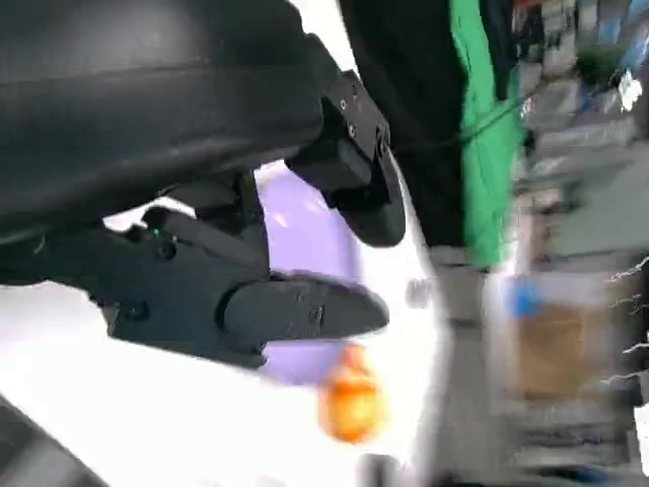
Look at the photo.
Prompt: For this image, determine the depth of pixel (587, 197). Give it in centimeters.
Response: 125.5 centimeters

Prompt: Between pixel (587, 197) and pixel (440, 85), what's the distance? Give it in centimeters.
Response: 84.9 centimeters

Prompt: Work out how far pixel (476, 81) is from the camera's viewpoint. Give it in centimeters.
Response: 71.1 centimeters

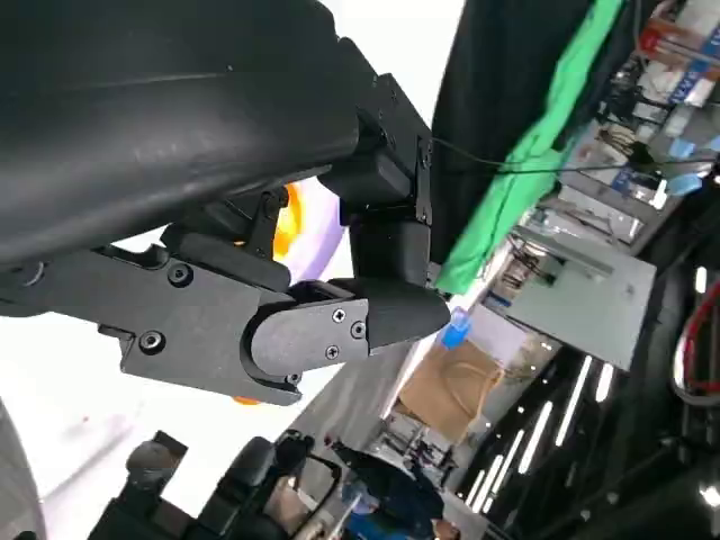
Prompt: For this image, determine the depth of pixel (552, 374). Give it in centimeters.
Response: 482.4 centimeters

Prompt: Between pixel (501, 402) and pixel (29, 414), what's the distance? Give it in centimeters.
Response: 531.3 centimeters

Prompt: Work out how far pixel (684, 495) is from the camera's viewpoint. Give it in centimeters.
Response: 280.2 centimeters

